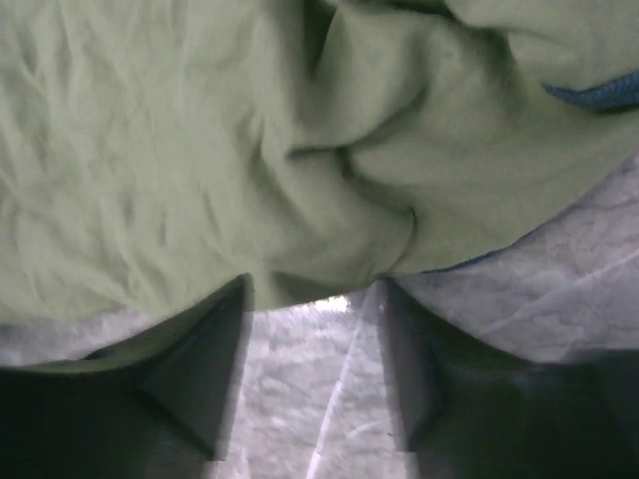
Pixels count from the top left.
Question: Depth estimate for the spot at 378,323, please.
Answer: roughly 0.172 metres

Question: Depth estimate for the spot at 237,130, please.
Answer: roughly 0.141 metres

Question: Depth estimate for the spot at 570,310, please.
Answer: roughly 0.142 metres

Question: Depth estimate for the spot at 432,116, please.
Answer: roughly 0.125 metres

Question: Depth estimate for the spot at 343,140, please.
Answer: roughly 0.128 metres

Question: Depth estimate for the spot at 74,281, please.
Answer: roughly 0.248 metres

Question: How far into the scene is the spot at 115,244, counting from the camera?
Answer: roughly 0.224 metres

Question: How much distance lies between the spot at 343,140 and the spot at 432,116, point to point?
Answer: roughly 0.029 metres

